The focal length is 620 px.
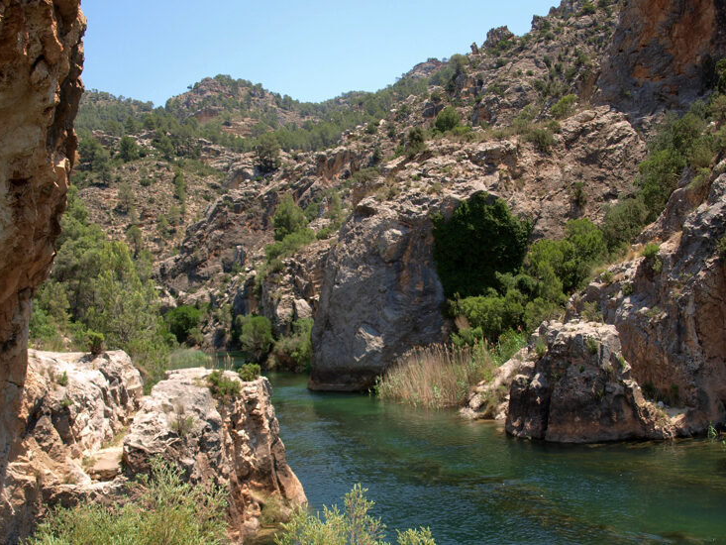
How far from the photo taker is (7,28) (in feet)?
17.4

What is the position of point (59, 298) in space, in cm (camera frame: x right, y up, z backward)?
(-1137, -98, -2341)

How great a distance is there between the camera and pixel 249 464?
454 inches

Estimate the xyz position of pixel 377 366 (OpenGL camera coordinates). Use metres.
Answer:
(0.75, -4.65, -30.57)

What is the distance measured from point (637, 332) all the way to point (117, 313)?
17.3 m

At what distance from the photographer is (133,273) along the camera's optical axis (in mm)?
25464

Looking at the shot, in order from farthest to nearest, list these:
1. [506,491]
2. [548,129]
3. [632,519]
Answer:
1. [548,129]
2. [506,491]
3. [632,519]

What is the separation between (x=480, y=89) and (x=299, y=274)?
2828 cm

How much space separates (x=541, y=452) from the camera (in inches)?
642

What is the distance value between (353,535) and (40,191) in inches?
202

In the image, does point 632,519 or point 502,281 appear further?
point 502,281

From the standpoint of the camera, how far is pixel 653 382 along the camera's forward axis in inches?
670

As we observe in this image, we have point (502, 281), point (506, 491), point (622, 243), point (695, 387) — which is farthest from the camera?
point (502, 281)

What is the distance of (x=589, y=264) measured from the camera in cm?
2467

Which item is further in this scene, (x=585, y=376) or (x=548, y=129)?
(x=548, y=129)

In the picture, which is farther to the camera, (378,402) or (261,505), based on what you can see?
(378,402)

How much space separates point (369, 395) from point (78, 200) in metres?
20.8

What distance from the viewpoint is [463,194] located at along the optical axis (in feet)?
103

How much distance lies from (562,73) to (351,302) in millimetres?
34168

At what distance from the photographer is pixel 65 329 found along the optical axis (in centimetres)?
2256

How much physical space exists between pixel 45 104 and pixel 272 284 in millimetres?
42711

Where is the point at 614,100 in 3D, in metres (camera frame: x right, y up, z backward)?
(14.87, 10.15, -35.96)

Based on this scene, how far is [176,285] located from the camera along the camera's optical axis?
71853mm
